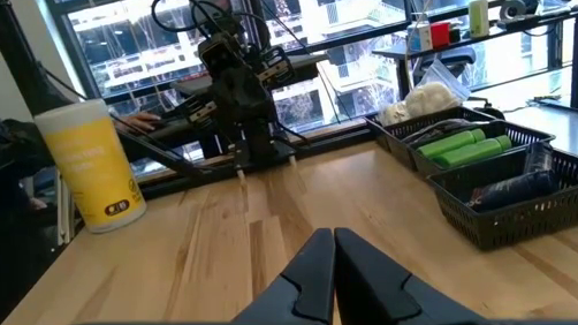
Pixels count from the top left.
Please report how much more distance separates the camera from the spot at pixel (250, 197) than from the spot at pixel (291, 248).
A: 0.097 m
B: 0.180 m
B: 0.180 m
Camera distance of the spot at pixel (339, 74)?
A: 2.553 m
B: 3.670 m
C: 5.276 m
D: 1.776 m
B: 3.670 m
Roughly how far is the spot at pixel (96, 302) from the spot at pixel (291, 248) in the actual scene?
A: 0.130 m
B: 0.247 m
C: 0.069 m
B: 0.247 m
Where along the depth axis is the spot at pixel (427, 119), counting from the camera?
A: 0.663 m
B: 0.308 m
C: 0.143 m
A: 0.663 m
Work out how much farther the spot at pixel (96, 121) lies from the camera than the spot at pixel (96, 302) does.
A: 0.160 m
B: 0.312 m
A: 0.160 m
